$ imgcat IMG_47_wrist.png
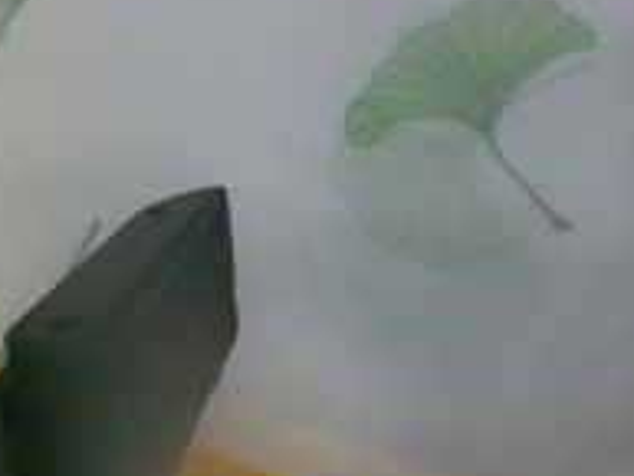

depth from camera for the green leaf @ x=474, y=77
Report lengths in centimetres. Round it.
15

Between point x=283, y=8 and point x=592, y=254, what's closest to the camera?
point x=592, y=254

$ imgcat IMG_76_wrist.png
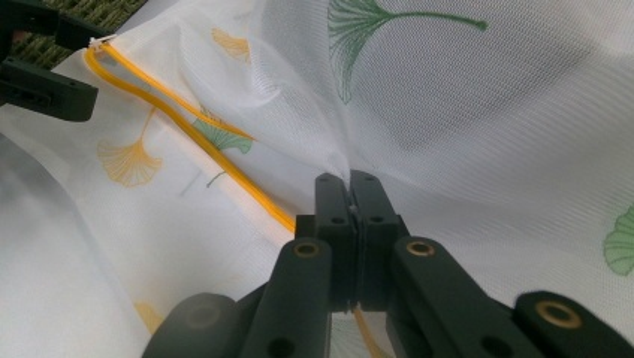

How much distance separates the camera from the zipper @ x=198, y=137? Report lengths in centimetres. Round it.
21

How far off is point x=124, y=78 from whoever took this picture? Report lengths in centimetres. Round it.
23

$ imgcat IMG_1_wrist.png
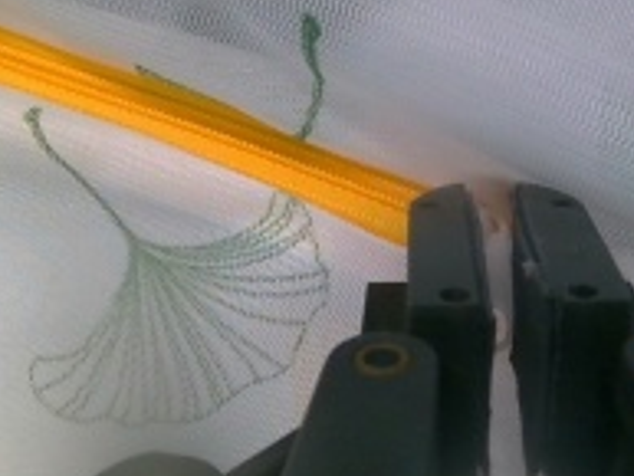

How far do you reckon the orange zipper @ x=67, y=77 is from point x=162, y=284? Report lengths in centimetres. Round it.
5

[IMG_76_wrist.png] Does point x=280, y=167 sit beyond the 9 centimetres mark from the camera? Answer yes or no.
yes

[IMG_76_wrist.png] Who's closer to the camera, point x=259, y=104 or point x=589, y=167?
point x=589, y=167

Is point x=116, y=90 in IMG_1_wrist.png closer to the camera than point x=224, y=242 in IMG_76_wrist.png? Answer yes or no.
yes

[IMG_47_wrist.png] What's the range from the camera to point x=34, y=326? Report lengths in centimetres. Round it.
7

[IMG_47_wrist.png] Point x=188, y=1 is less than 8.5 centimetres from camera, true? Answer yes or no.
no

